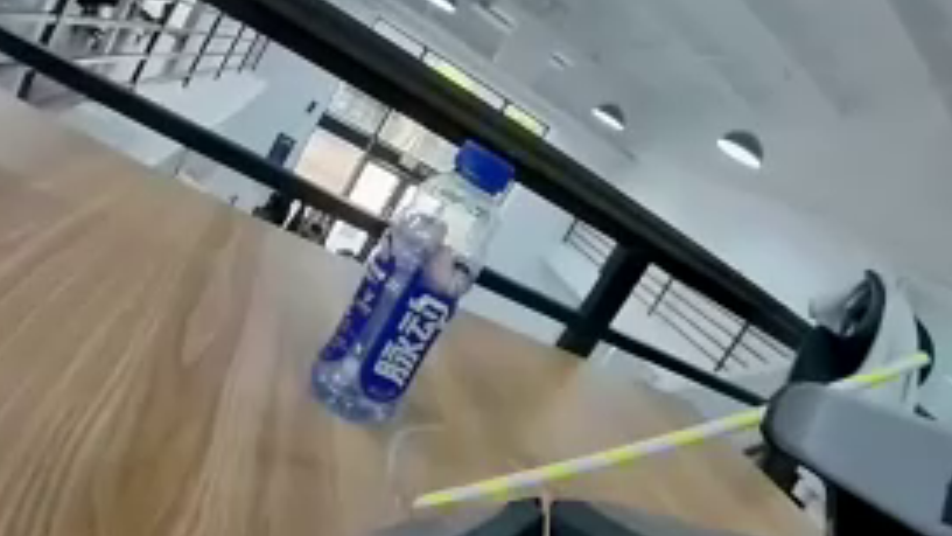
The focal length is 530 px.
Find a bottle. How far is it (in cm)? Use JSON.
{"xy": [421, 264], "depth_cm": 33.5}
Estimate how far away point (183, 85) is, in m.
3.646
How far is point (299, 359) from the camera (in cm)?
38.9
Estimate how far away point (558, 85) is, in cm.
663.7
